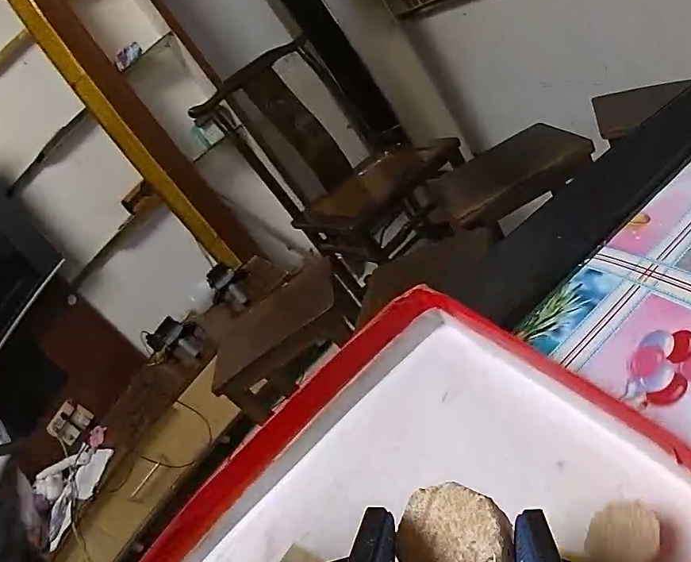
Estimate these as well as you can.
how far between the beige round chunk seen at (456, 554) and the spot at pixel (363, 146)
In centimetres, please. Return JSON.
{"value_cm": 173.8}
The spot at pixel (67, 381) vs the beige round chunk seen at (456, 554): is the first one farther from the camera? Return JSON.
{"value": true}
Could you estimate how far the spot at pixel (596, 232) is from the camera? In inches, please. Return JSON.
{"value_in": 11.5}
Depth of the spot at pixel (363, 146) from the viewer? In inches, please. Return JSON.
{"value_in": 68.8}
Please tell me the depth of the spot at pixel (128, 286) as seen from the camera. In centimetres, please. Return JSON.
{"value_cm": 187.7}
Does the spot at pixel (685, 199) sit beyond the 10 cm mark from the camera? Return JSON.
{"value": true}
